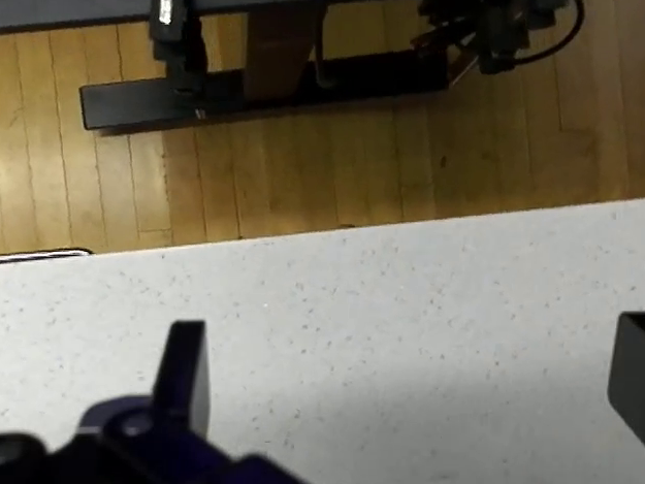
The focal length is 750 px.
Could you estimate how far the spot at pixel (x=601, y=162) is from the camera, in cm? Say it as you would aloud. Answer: one hundred thirty-seven centimetres
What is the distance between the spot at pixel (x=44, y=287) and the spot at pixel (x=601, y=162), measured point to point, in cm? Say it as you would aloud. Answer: one hundred fourteen centimetres
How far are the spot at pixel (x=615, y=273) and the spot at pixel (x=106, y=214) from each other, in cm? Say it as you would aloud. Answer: ninety-eight centimetres
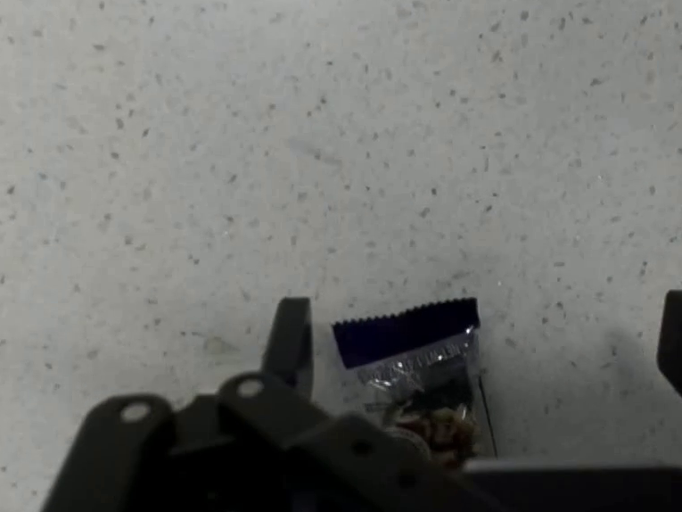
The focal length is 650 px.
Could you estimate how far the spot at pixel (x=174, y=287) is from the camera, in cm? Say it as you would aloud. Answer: twenty-one centimetres
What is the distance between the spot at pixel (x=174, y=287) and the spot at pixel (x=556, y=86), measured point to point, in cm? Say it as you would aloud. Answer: fourteen centimetres
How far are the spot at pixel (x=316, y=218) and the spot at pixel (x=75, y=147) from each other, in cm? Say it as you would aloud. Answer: eight centimetres
